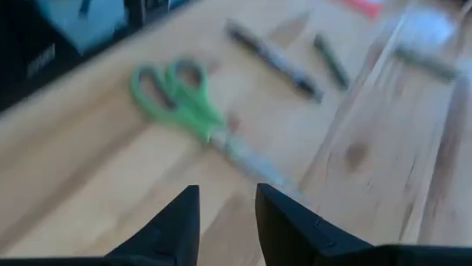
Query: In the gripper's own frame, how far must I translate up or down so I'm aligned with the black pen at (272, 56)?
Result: 4.1 centimeters up
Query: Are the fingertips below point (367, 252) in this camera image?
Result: no
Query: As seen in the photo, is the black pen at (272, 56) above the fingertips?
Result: yes
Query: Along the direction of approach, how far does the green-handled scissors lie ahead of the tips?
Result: 14.7 centimeters
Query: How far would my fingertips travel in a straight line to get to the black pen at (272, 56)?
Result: 25.0 centimeters
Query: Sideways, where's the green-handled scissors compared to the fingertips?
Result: 2.2 centimeters left
